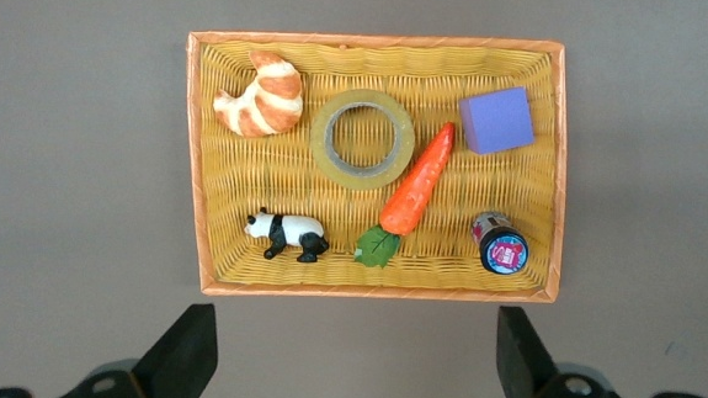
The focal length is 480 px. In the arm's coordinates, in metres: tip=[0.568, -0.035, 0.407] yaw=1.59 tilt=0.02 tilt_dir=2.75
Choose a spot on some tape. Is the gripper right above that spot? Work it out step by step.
Tape: pixel (356, 179)
Going straight down, the gripper lands at: (376, 187)
Offset right in the image ≈ -0.021 m
Offset up in the image ≈ 0.009 m
Image right, in the arm's axes = (cos(yaw), sin(yaw)) = (cos(1.59), sin(1.59)) = (-0.019, 1.000)
Image up, in the arm's axes = (-sin(yaw), cos(yaw)) = (-1.000, -0.019)
Move = offset right × image right + offset up × image up = -0.021 × (-0.019, 1.000) + 0.009 × (-1.000, -0.019) = (-0.009, -0.021) m
Target = tip + move = (0.568, -0.035) + (-0.009, -0.021) = (0.559, -0.056) m
Length of the move = √((-0.009)² + (-0.021)²) = 0.023 m
Lined up (within 0.02 m)? 0.023 ≥ 0.02, so no
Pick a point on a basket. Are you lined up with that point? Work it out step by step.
Basket: pixel (241, 176)
Going straight down, the gripper lands at: (376, 187)
Offset right in the image ≈ -0.159 m
Offset up in the image ≈ 0.010 m
Image right, in the arm's axes = (cos(yaw), sin(yaw)) = (cos(1.59), sin(1.59)) = (-0.019, 1.000)
Image up, in the arm's axes = (-sin(yaw), cos(yaw)) = (-1.000, -0.019)
Move = offset right × image right + offset up × image up = -0.159 × (-0.019, 1.000) + 0.010 × (-1.000, -0.019) = (-0.007, -0.159) m
Target = tip + move = (0.568, -0.035) + (-0.007, -0.159) = (0.561, -0.194) m
Length of the move = √((-0.007)² + (-0.159)²) = 0.159 m
Lined up (within 0.02 m)? 0.159 ≥ 0.02, so no
